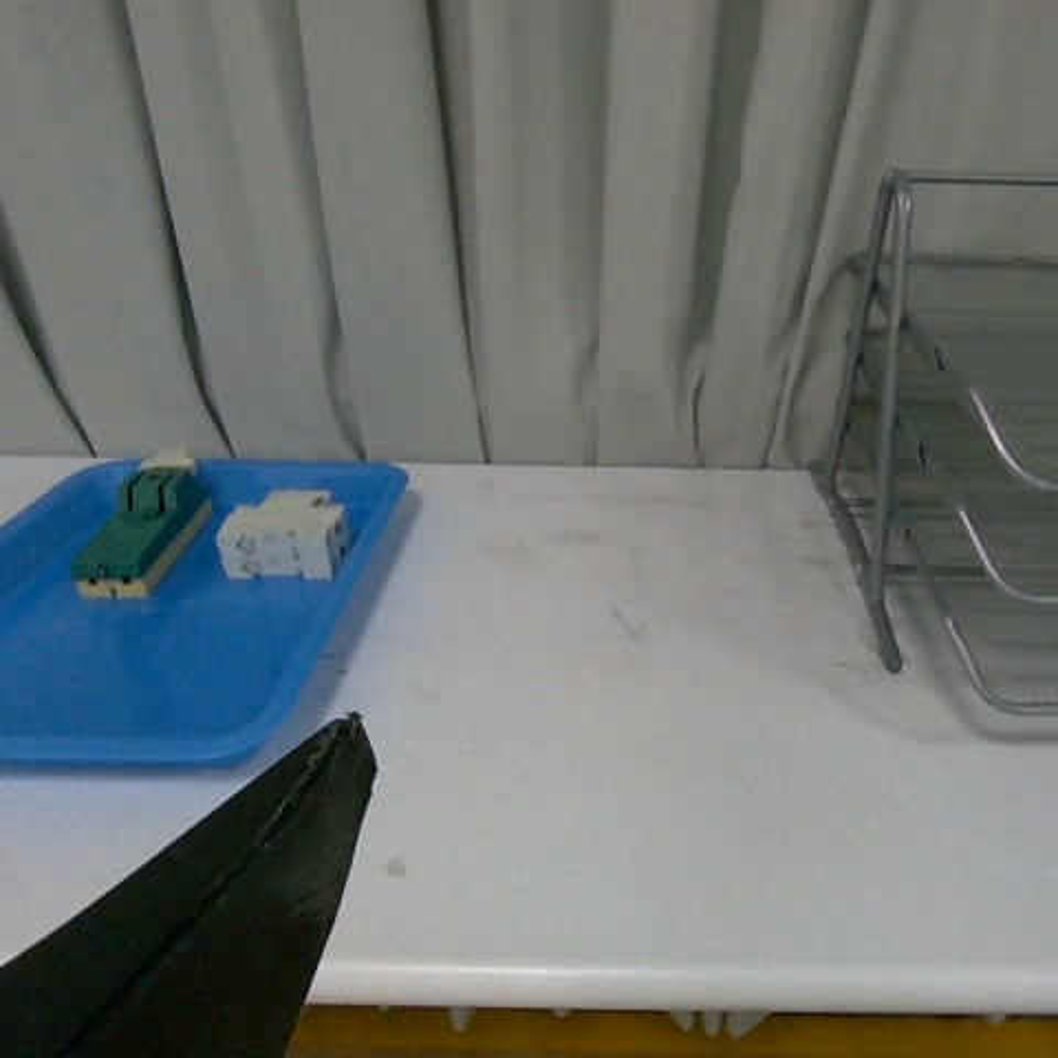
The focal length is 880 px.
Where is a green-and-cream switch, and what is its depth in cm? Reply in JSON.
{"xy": [142, 530], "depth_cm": 59.0}
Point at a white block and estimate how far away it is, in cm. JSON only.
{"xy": [283, 536], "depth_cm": 58.2}
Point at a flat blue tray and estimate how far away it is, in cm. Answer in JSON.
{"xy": [62, 673], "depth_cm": 51.4}
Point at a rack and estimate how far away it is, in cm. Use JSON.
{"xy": [882, 419], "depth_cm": 53.2}
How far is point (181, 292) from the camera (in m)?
0.675
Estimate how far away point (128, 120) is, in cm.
59.4
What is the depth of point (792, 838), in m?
0.417
